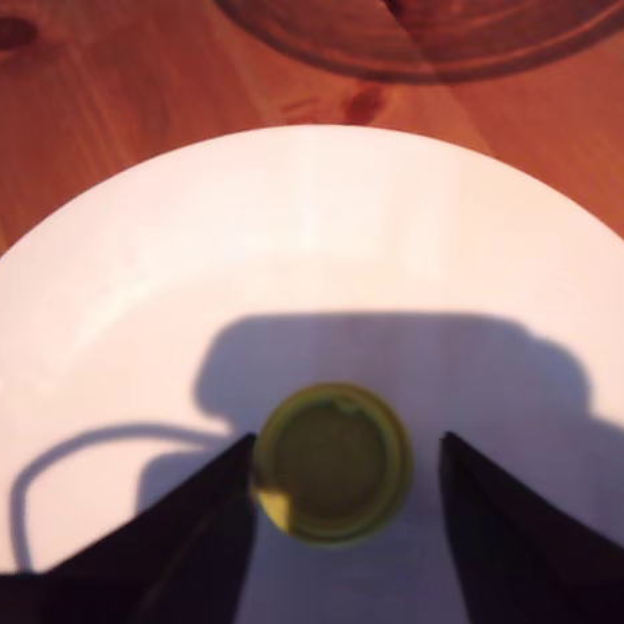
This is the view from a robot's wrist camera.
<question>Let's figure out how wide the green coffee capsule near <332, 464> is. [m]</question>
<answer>0.030 m</answer>
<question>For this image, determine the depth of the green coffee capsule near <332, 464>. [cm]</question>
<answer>11.6 cm</answer>
